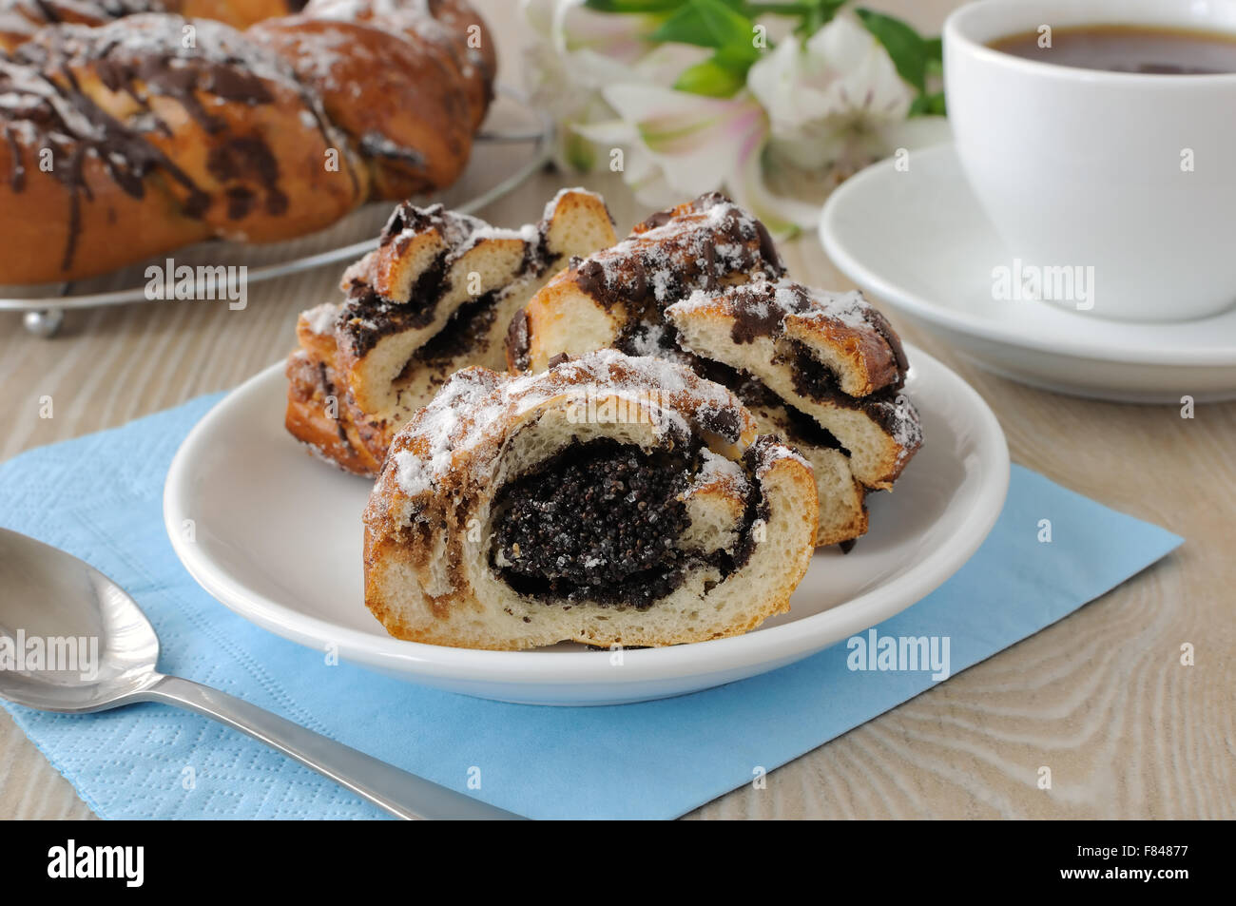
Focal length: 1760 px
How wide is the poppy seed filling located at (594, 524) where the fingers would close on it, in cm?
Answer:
3.7
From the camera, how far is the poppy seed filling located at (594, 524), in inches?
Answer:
12.7
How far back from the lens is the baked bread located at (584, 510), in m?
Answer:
0.323
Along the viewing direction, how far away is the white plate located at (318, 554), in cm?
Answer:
36.3
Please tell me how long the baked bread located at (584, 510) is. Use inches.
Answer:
3.2
